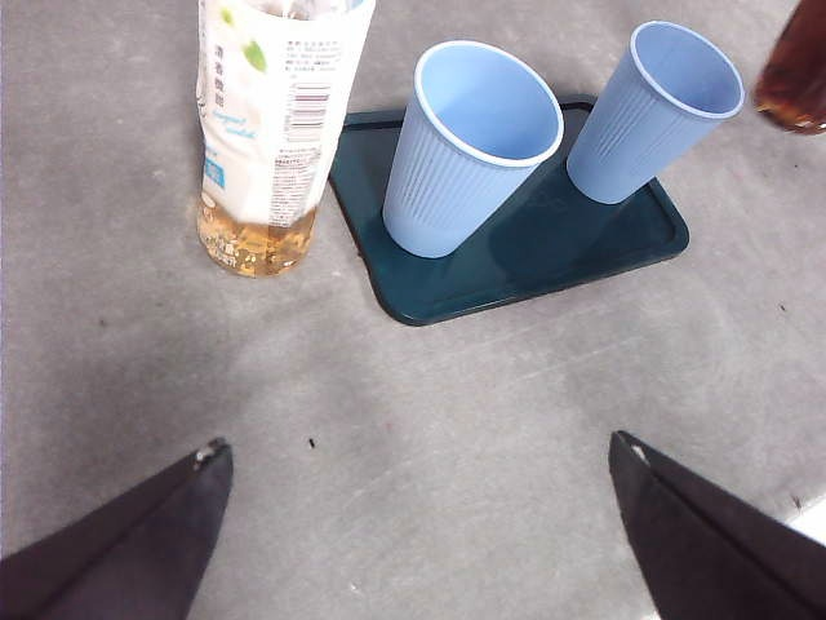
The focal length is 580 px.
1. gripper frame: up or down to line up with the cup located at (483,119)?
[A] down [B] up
B
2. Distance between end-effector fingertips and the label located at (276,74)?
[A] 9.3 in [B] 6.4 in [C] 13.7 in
B
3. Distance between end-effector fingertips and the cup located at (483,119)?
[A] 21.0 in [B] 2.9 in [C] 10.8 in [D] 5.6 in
C
